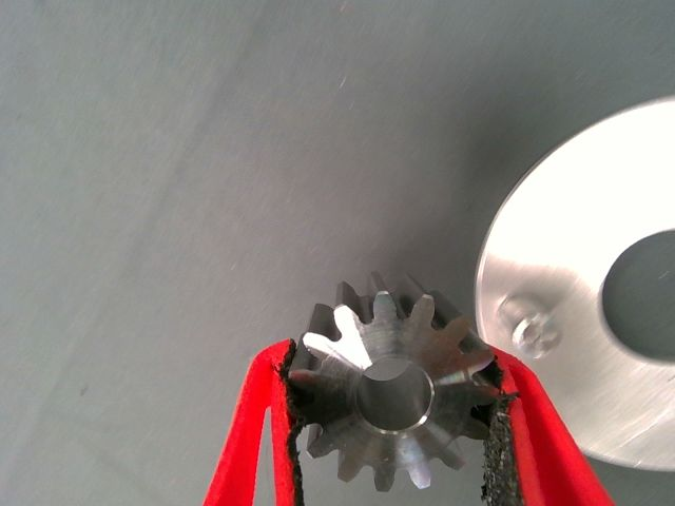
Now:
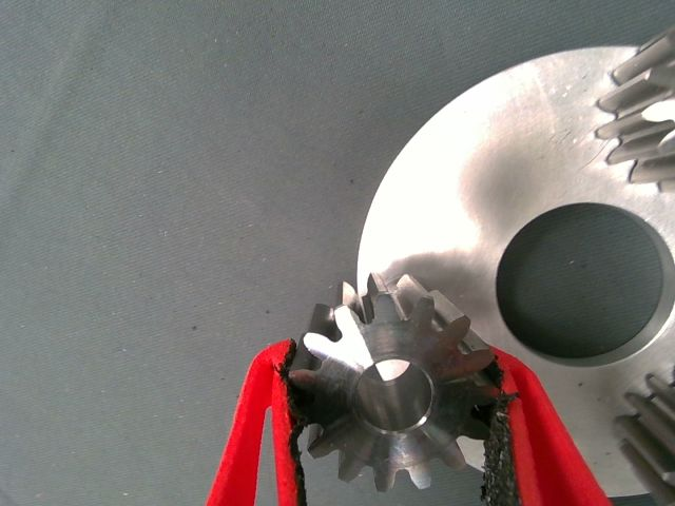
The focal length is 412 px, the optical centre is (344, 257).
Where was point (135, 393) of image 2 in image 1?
hidden
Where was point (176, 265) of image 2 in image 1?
[304, 282]
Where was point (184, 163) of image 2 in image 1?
[312, 193]
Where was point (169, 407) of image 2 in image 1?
hidden
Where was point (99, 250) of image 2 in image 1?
[230, 270]
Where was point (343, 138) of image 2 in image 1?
[462, 171]
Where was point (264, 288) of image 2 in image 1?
hidden
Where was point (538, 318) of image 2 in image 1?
[629, 323]
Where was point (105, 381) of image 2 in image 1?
[234, 383]
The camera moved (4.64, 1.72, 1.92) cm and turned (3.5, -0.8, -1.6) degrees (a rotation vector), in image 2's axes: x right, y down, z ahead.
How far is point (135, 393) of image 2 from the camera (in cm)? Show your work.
Match in image 1: hidden, so can't triangulate
Depth by eye: about 16.0 cm
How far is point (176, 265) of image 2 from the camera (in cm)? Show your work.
Match in image 1: (304, 282)
Lens distortion: small
Corrected for the turn = (304, 282) rotated by (-3.5, 0.8, 1.6) degrees = (309, 306)
Parallax in x = 309 - 176 = 133 px
Pixels from centre = 309 - 344 = -35 px
Depth = (focal length * move right - pixels from centre * move ahead) / parallax = (412 * 4.64 - (-35) * 1.92) / 133 = (1911.68 - (-67.2)) / 133 = 1978.88 / 133 = 14.9 cm
